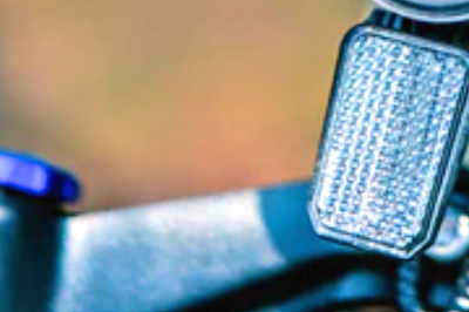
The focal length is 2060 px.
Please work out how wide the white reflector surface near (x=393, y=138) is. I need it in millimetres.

31mm

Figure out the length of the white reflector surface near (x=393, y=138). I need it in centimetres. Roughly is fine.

5cm

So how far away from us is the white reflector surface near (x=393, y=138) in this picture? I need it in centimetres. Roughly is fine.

46cm

